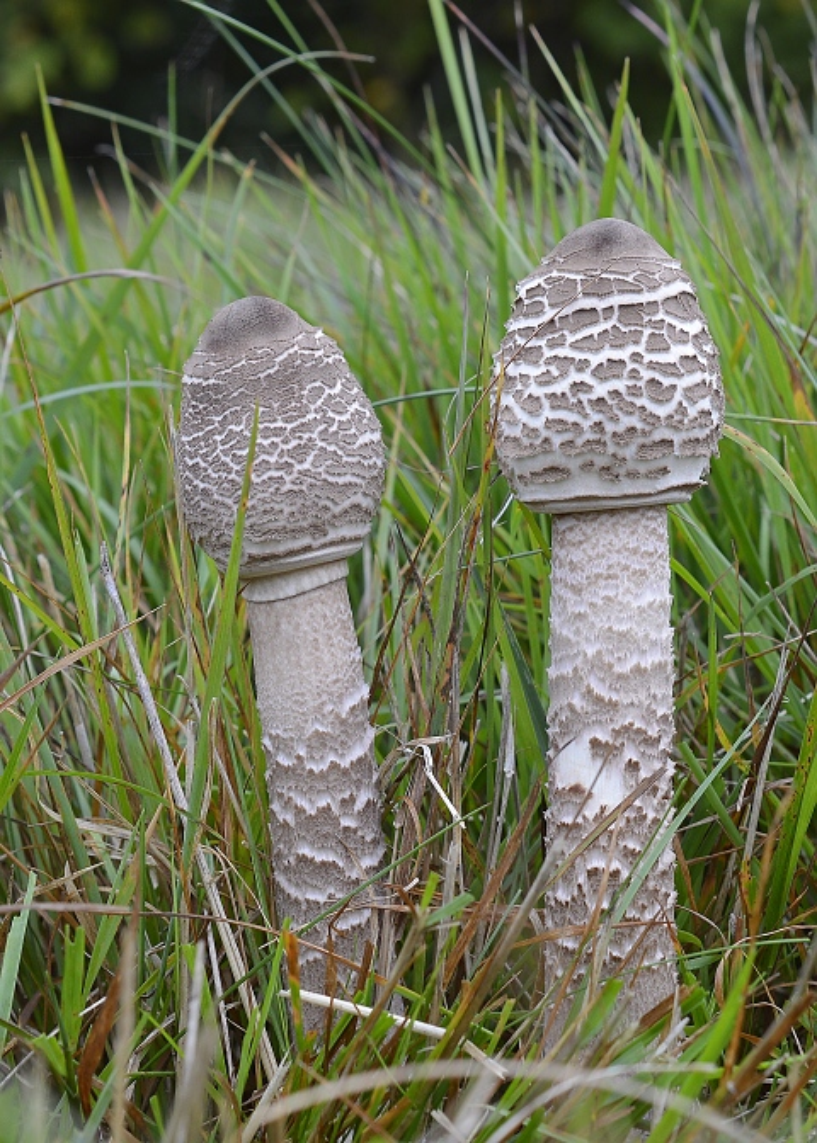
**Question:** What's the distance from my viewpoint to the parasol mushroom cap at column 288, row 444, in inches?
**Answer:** 16.9 in

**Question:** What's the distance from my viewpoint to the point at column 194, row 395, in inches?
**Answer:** 17.4 in

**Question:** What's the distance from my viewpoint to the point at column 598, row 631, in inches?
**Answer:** 17.1 in

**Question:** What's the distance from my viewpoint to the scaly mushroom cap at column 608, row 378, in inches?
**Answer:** 16.0 in

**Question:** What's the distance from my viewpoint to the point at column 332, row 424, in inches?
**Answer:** 17.1 in

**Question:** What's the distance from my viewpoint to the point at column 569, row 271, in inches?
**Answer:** 16.5 in

